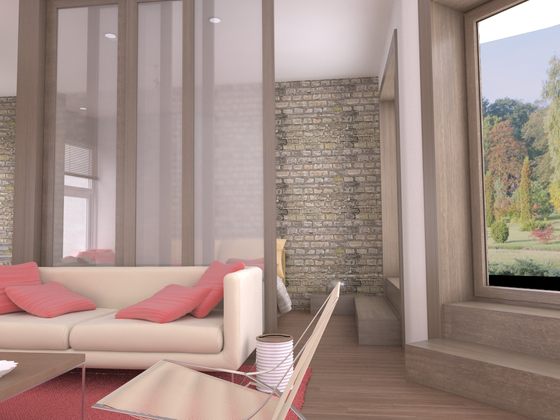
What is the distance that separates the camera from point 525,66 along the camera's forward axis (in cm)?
344

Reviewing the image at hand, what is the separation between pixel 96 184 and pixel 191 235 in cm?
103

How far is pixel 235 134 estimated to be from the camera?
4090mm

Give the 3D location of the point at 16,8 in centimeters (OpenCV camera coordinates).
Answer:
(-257, -197, 473)

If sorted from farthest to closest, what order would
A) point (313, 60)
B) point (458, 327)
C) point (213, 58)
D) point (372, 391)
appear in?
point (313, 60), point (213, 58), point (458, 327), point (372, 391)

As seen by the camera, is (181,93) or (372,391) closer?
(372,391)

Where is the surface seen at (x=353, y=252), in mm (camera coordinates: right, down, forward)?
(1006, 584, 6684)

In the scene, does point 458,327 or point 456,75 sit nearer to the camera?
point 458,327

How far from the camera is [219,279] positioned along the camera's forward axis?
11.2 feet

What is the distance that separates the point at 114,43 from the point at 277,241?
3331mm

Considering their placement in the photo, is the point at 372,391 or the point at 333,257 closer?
the point at 372,391

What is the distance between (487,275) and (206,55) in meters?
2.90

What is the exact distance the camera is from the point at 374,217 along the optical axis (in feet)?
21.9

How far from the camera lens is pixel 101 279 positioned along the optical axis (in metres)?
3.89

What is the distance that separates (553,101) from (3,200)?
739 centimetres

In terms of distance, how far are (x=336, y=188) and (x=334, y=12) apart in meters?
2.55

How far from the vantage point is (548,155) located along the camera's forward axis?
3289 millimetres

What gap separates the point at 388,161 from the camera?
20.6 ft

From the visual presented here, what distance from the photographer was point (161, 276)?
3.83 meters

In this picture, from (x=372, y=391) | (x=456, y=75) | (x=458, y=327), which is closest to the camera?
(x=372, y=391)

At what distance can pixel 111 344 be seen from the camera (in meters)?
3.01

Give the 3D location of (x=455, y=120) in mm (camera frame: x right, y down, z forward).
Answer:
(1362, -693, 3756)

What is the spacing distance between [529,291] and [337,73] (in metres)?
4.19
